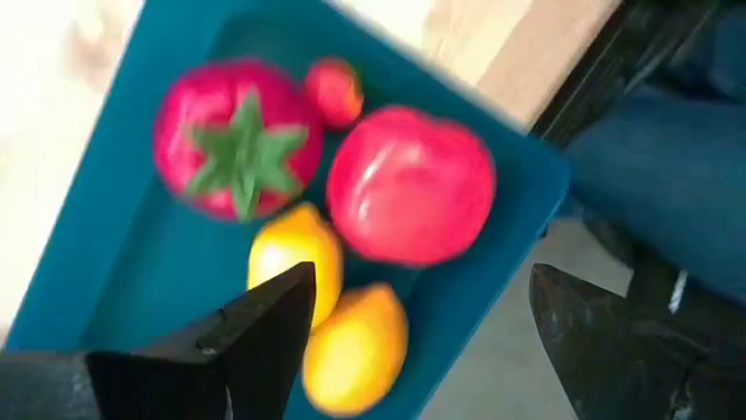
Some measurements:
Prompt: Suppose the tomato at (239,138) is dragged straight away from the red apple. Which way does it move in the camera's view, right or left?
Response: left

Prompt: Which side of the red apple, left or right, should a spoon go if it must sit between the red apple and the tomato at (239,138) in the picture?
Response: left

Prompt: If each object's y is its pixel distance from the top edge of the image, which is nearer zero, the red apple or the small red fruit at (336,90)?
Response: the small red fruit

Prompt: If each object's y is its pixel distance from the top edge of the image, which is farther from zero, the red apple or the small red fruit at (336,90)?
Response: the red apple

